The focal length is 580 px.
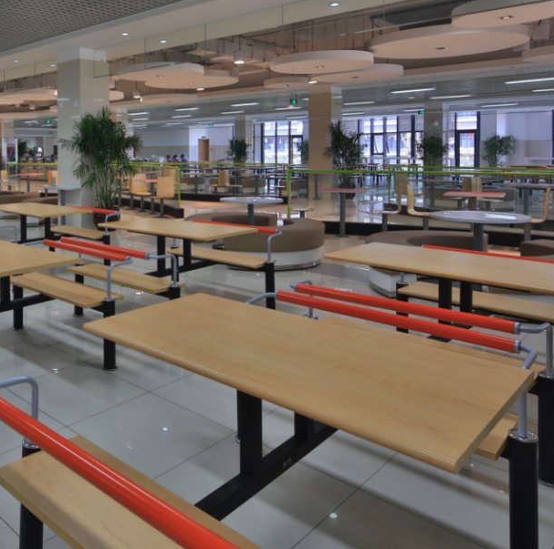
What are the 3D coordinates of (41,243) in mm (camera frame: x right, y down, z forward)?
(-3594, -465, 8849)

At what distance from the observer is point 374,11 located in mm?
7316

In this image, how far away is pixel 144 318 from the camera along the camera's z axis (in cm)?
230

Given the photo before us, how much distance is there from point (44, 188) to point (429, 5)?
14.9 metres

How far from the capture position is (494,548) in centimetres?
209

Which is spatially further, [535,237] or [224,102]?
[224,102]

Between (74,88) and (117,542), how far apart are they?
34.0 feet

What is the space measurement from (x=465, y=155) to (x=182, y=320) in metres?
10.9

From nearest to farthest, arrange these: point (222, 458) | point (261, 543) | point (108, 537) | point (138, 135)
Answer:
point (108, 537) < point (261, 543) < point (222, 458) < point (138, 135)

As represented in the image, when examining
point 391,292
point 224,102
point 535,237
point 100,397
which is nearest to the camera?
point 100,397

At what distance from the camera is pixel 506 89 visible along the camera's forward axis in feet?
13.8

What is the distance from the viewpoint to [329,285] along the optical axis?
6135mm

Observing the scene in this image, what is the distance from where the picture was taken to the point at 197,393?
11.4ft

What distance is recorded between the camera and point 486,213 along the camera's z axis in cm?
598

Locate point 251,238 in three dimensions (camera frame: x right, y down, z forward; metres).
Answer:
(-0.30, -0.42, 6.77)

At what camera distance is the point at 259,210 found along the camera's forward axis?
11.4 meters

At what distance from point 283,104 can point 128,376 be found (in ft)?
50.8

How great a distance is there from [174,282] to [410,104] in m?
12.3

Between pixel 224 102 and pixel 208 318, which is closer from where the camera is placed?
pixel 208 318

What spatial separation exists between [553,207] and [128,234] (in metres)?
6.79

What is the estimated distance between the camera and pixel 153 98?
16.9m

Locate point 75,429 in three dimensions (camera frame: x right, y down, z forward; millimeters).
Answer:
(-1047, 804, 3001)

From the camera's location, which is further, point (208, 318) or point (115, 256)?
point (115, 256)
